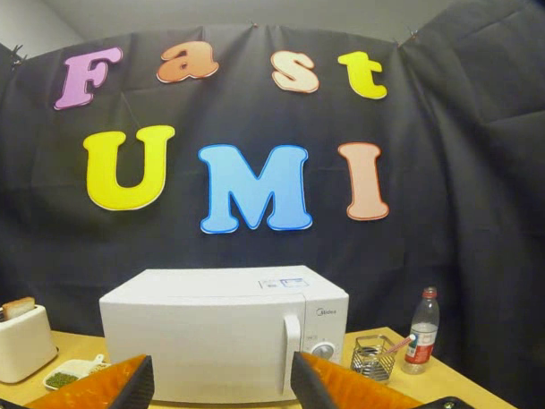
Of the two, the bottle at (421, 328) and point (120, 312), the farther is the bottle at (421, 328).
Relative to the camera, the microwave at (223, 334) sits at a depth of 392 mm.
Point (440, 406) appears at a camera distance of 62 mm.
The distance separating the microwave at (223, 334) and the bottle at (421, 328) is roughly 389 mm.
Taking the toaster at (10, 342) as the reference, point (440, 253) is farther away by 549 mm.
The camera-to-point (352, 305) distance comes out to 864 mm.
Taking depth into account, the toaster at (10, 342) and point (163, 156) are 732 mm apart.
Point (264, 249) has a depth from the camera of 864 mm.
